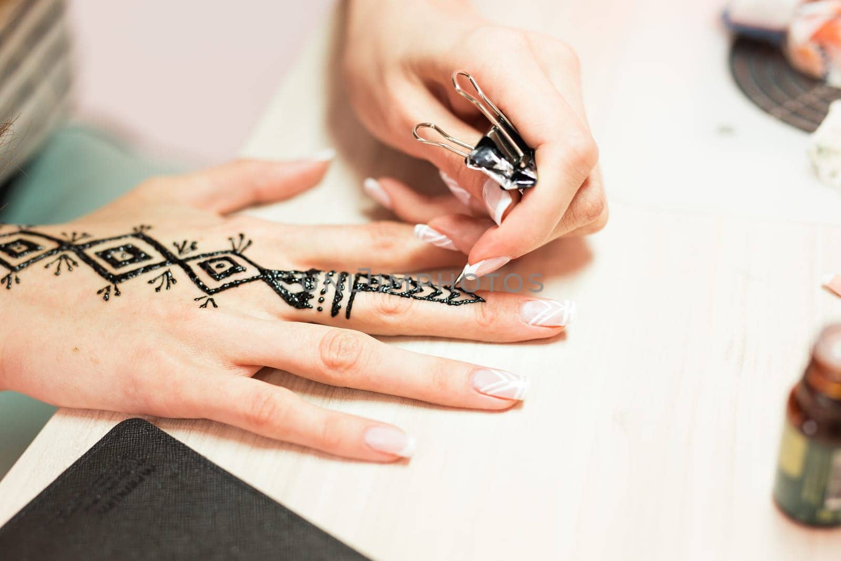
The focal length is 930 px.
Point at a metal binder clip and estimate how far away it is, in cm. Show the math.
Pixel: (492, 145)
Endpoints: (452, 85), (534, 185)
Size in pixels = √((534 - 452)² + (185 - 85)²) = 129 px
True size ≈ 4.0 cm
Distance = focal length × true size / size in pixels = 930 × 4.0 / 129 = 28.8 cm
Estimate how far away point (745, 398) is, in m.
0.280
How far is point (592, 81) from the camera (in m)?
0.386
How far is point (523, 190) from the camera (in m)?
0.289
